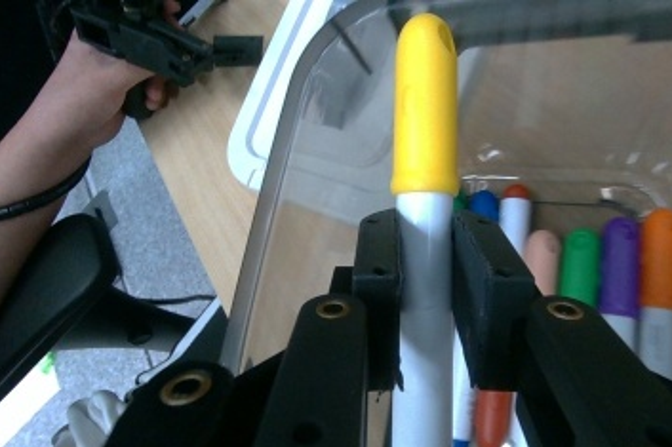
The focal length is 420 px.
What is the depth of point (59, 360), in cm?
129.1
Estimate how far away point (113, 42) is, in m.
0.293
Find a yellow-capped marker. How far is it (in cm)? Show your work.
Location: (425, 122)
Opposite edges: (395, 103), (456, 105)
Span in the image = √((456 − 395)² + (105 − 103)²) = 61 px
Physical span ≈ 1.6 cm
Depth = focal length × physical span / span in the image = 420 × 1.6 / 61 = 11.0 cm
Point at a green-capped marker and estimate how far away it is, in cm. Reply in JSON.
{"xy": [579, 276], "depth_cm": 19.7}
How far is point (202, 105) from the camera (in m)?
0.362
